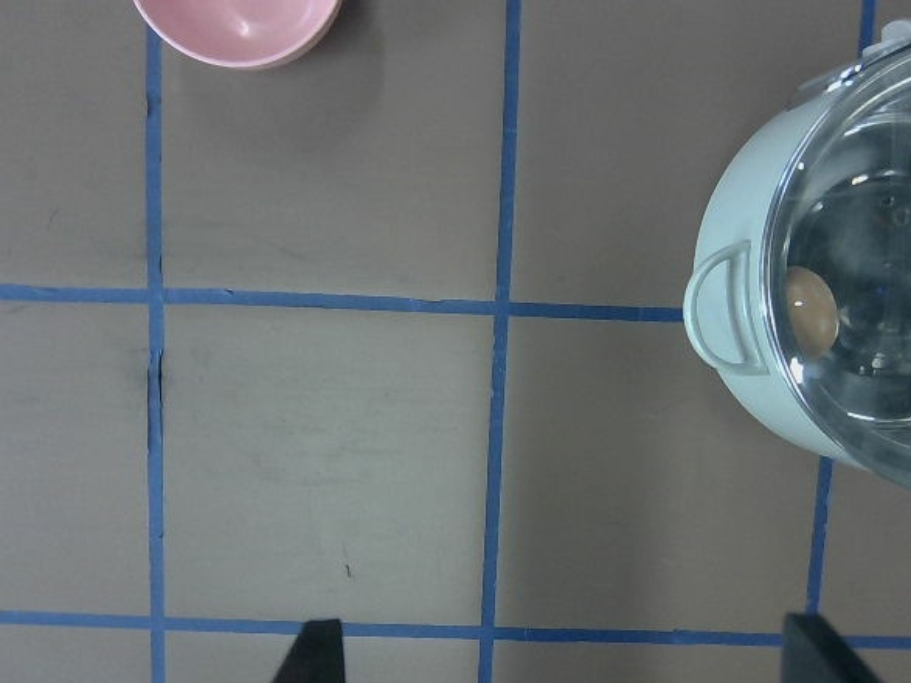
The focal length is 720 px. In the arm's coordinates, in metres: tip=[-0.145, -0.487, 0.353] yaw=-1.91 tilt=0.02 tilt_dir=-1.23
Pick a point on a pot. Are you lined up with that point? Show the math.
Pot: pixel (840, 301)
Spot straight below the gripper: (510, 409)
Gap right in the image ≈ 0.217 m
Gap up in the image ≈ 0.073 m
Image right, in the arm's axes = (cos(yaw), sin(yaw)) = (cos(-1.91), sin(-1.91)) = (-0.333, -0.943)
Image up, in the arm's axes = (-sin(yaw), cos(yaw)) = (0.943, -0.333)
Move = gap right × image right + gap up × image up = 0.217 × (-0.333, -0.943) + 0.073 × (0.943, -0.333) = (-0.003, -0.229) m
Goal = tip + move = (-0.145, -0.487) + (-0.003, -0.229) = (-0.148, -0.716) m
Length of the move = √((-0.003)² + (-0.229)²) = 0.229 m
Lined up (within 0.02 m)? 0.229 ≥ 0.02, so no
